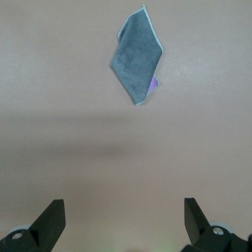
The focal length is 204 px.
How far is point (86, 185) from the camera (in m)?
0.653
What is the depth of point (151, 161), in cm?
63.2
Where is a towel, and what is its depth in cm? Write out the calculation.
Position in the image: (137, 57)
Endpoints: (123, 25), (151, 91)
Span in pixels = √((151 - 123)² + (91 - 25)²) = 72 px
Actual span ≈ 20.1 cm
Depth = focal length × actual span / span in pixels = 204 × 20.1 / 72 = 57.0 cm
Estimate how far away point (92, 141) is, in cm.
62.6
